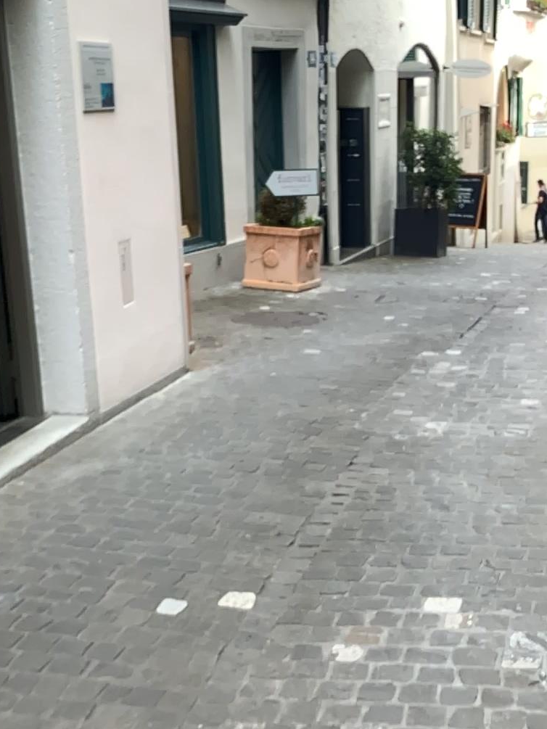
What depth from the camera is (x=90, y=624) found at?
3.42 m

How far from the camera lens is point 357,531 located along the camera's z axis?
13.6ft

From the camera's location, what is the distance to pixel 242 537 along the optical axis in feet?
13.5

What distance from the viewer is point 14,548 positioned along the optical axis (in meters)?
3.98

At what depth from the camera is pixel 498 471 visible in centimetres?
474

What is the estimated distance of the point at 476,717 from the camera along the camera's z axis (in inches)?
110

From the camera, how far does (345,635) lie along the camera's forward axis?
3314 millimetres
